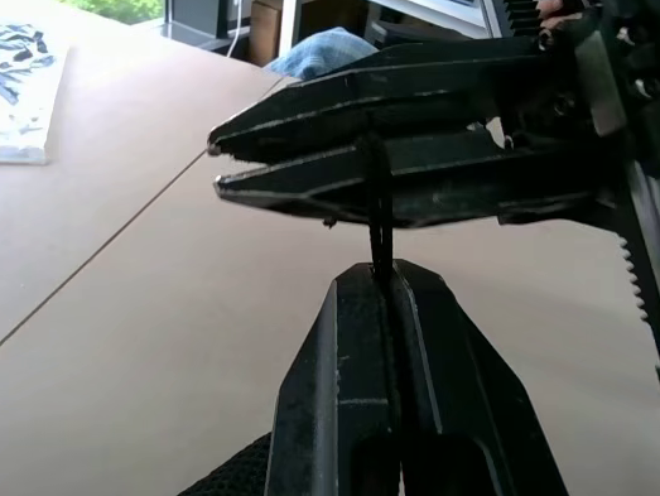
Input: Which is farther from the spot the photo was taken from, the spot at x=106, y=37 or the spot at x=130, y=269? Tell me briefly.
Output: the spot at x=106, y=37
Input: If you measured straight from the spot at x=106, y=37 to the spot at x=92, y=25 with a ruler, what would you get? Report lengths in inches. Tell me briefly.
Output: Best guess: 1.3 inches.
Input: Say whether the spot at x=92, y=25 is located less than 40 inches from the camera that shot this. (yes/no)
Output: yes
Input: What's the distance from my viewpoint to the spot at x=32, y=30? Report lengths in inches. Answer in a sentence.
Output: It's roughly 19.3 inches from the lens.
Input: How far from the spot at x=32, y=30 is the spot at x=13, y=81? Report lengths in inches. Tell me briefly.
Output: Approximately 4.6 inches.
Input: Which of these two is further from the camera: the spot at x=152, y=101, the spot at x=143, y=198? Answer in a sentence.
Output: The spot at x=152, y=101 sits farther back.
